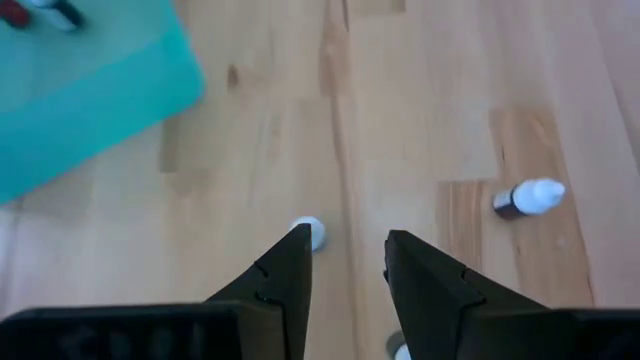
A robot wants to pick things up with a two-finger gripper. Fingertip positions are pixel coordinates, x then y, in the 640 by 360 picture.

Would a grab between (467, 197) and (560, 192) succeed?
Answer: Yes

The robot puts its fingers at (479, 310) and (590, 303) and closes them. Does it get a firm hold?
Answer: No

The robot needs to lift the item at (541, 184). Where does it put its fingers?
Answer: [[499, 160], [539, 246]]

